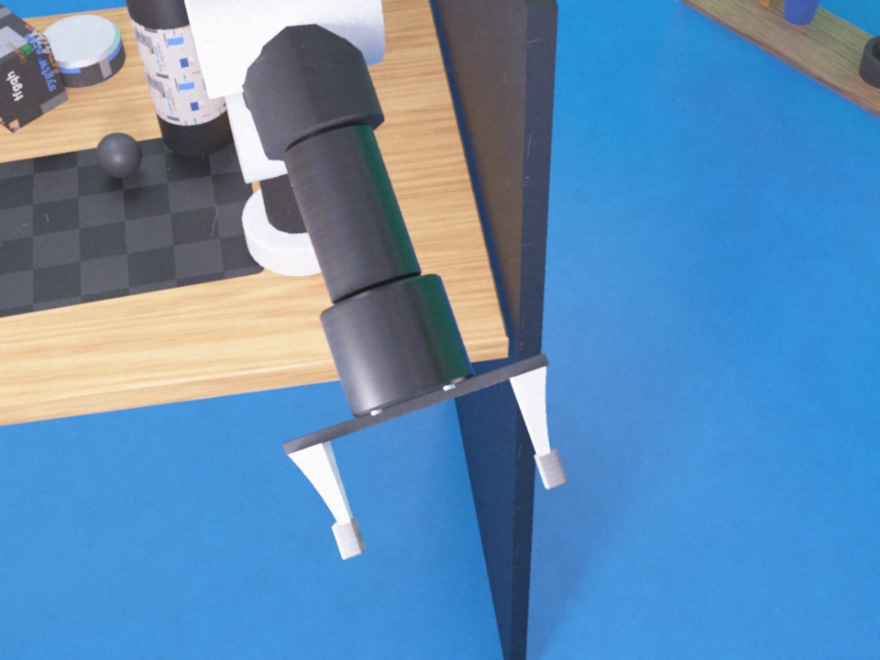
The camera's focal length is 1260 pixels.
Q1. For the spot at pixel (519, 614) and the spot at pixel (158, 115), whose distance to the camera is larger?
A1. spot at pixel (519, 614)

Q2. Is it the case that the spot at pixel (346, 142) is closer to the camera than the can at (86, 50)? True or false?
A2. True

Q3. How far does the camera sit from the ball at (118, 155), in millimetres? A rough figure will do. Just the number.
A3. 1175

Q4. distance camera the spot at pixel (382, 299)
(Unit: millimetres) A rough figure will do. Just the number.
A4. 555

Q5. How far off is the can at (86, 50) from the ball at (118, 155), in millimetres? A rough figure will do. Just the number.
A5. 168

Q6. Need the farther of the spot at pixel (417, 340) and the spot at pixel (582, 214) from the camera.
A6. spot at pixel (582, 214)

